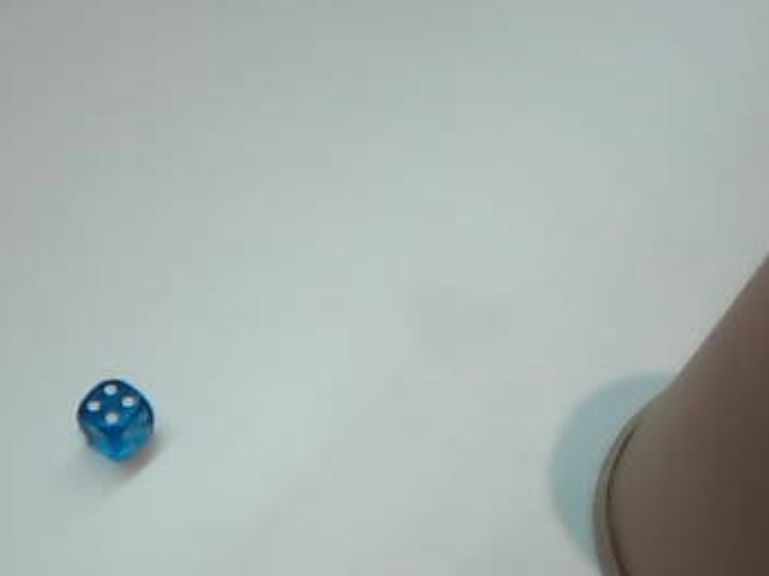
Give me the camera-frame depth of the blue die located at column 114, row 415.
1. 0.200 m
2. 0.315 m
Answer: 1. 0.200 m
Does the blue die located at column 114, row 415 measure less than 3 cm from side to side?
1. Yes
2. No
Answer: 1. Yes
